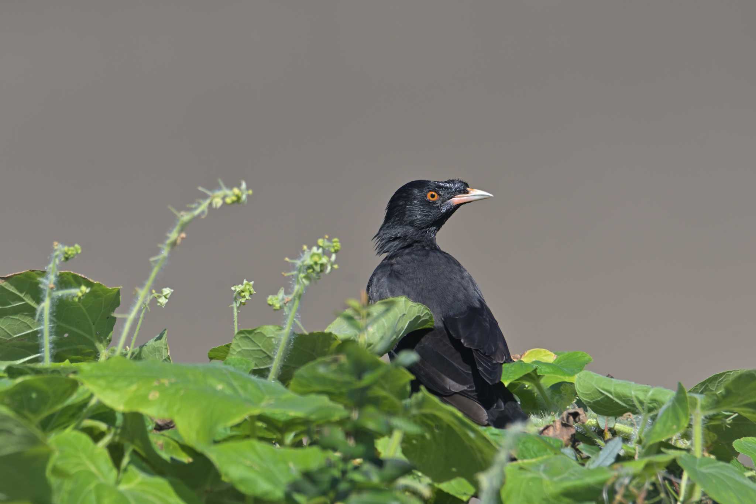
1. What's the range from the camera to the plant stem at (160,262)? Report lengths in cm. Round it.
It's about 76 cm away.
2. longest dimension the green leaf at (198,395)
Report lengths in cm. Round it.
Looks like 17 cm.
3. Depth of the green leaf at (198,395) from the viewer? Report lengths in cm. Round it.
Around 72 cm.
